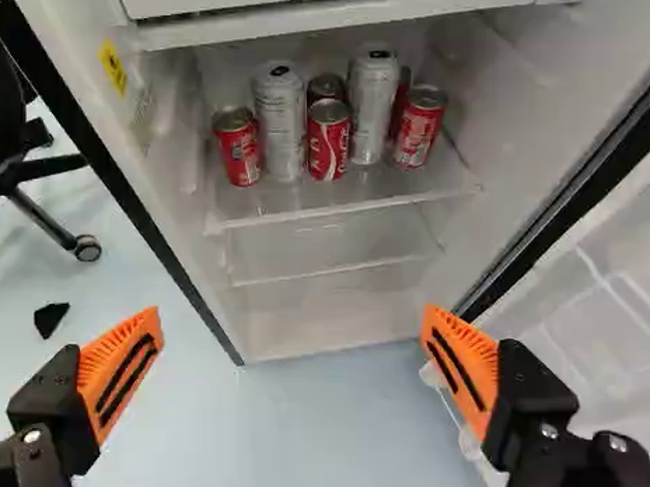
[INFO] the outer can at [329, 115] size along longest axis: 10.9 centimeters
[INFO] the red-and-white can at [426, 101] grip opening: 5.5 centimeters
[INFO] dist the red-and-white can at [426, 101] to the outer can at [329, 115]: 13.1 centimeters
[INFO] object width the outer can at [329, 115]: 5.2 centimeters
